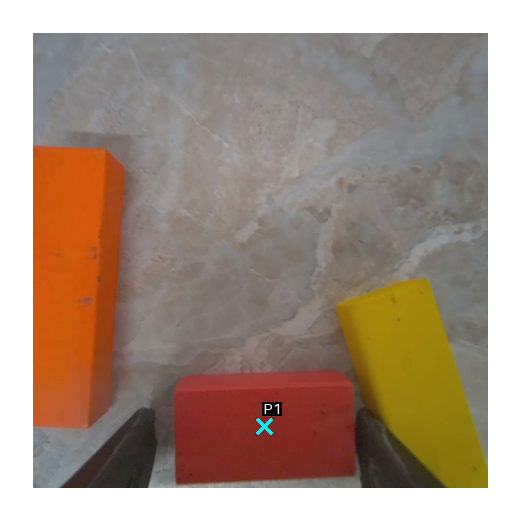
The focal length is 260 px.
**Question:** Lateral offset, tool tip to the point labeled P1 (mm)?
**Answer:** I'd say 4 mm to the right.

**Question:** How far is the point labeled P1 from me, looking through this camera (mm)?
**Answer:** Maybe 88 mm.

